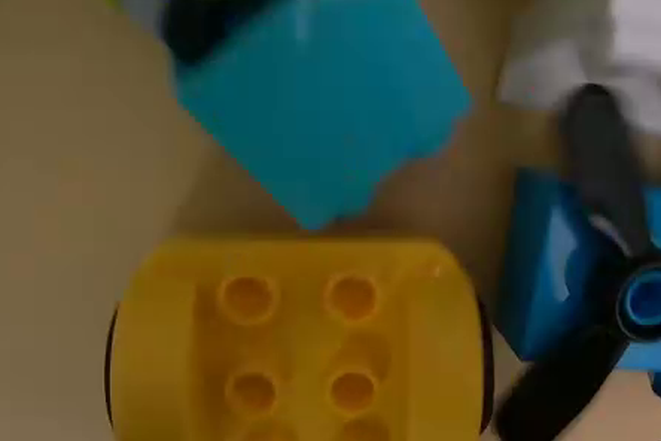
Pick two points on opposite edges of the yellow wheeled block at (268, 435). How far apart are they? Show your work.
Physical size ≈ 5.3 cm
Opposite edges: (116, 435), (478, 435)
Size in pixels = 478 − 116 = 362 px
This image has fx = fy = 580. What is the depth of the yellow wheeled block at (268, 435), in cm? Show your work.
Distance from the camera = focal length × physical size ÷ size in pixels = 580 × 5.3 ÷ 362 = 8.5 cm
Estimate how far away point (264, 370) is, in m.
0.09
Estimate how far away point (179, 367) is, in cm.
8.1
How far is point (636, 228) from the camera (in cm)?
9.4
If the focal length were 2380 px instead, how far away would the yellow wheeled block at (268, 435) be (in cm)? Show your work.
Distance from the camera = focal length × physical size ÷ size in pixels = 2380 × 5.3 ÷ 362 = 34.8 cm
